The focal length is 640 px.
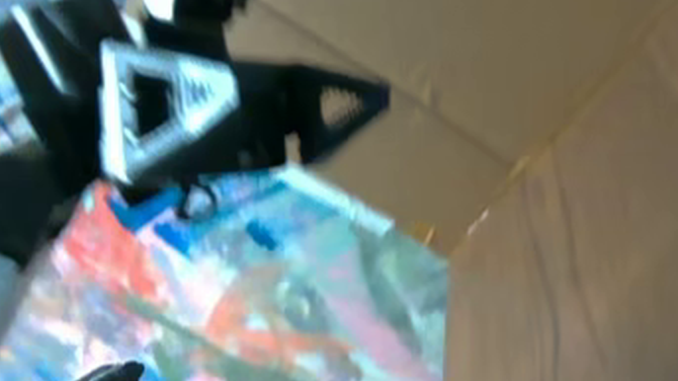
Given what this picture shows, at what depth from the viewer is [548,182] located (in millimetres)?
841

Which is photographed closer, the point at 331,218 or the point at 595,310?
the point at 595,310

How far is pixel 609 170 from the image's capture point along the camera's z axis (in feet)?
2.31

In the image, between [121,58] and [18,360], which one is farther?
[18,360]

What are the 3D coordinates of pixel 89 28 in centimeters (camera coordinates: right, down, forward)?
(-14.7, -9.8, 40.8)

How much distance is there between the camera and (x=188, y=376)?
4.424 ft

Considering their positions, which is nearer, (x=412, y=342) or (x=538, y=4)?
(x=538, y=4)

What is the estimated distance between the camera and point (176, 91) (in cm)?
32.3

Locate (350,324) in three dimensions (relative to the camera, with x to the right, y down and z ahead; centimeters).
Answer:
(2.7, 24.5, 119.6)

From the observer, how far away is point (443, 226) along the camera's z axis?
1.03m

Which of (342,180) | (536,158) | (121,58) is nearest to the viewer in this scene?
(121,58)

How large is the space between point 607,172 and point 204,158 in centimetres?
51.7

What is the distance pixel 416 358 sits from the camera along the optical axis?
3.963 feet

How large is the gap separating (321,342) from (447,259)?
0.32m

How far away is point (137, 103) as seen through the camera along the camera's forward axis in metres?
0.32

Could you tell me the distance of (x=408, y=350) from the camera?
3.937 ft

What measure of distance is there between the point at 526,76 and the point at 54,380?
113.9 cm

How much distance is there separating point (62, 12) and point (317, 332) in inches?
35.77

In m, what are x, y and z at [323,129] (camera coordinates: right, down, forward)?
(-0.008, -0.037, 0.394)

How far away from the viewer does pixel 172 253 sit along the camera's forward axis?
1.18m

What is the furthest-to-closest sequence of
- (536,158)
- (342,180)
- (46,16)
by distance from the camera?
1. (342,180)
2. (536,158)
3. (46,16)

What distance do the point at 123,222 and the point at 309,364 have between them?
43.0 cm

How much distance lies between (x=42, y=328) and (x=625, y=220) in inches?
44.90
